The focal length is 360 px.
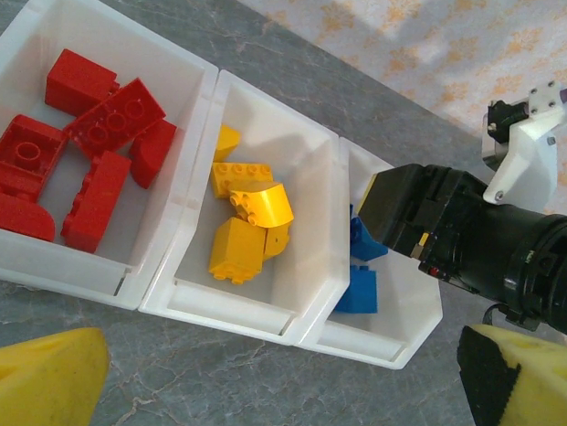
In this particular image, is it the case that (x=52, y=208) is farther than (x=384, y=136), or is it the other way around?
(x=384, y=136)

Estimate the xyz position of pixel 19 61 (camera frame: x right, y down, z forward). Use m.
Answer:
(-0.149, -0.086, 0.198)

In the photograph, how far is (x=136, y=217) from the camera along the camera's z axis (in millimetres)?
273

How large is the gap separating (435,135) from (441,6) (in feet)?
0.669

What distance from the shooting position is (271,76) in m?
0.440

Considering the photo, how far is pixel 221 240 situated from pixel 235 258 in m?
0.023

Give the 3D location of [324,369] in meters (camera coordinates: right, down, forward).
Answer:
(0.036, 0.138, 0.318)

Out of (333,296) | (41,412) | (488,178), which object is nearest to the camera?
(41,412)

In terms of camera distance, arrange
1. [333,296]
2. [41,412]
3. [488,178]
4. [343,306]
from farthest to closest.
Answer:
1. [488,178]
2. [343,306]
3. [333,296]
4. [41,412]

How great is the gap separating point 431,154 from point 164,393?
0.532m

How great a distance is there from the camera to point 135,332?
244mm

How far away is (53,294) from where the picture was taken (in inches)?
8.85

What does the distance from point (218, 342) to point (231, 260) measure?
0.064 m

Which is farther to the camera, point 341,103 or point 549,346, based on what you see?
point 341,103

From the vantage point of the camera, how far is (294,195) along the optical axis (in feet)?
1.116

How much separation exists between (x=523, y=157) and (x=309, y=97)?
11.63 inches

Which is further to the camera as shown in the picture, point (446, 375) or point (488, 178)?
point (488, 178)

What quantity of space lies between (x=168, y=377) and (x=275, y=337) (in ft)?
0.259

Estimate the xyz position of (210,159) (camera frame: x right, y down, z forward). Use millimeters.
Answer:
(-49, -36, 238)

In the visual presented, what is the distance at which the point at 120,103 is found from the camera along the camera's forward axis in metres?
0.251

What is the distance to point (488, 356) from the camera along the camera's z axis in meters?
0.081

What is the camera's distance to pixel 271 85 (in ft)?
1.421

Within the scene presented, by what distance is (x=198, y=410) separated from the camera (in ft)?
0.811
